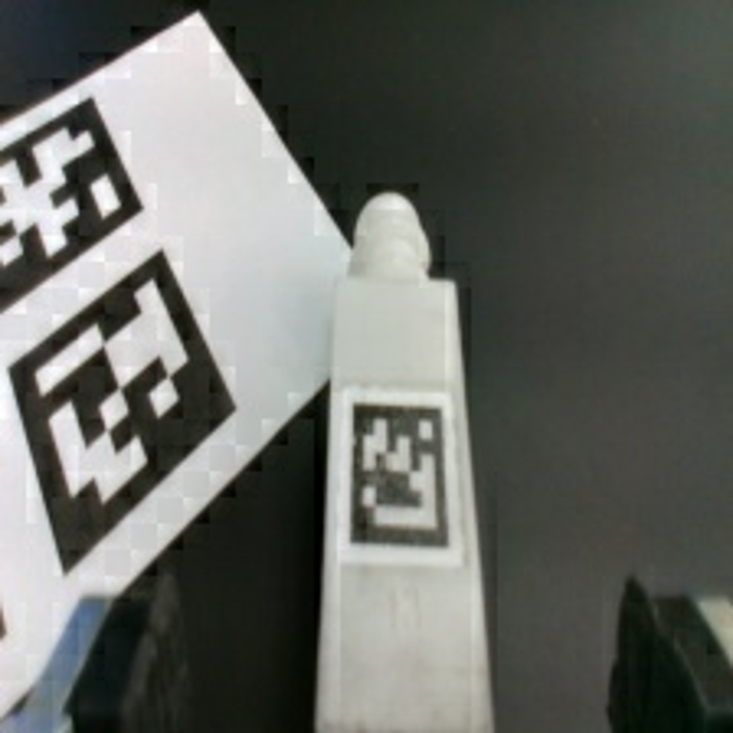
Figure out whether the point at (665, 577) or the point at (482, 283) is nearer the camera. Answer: Of the point at (665, 577) and the point at (482, 283), the one nearer the lens is the point at (665, 577).
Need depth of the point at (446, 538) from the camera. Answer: The point at (446, 538) has a depth from the camera of 10.2 centimetres.
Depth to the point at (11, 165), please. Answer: The distance from the camera to the point at (11, 165) is 18.7 centimetres.
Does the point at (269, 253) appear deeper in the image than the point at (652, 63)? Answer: No
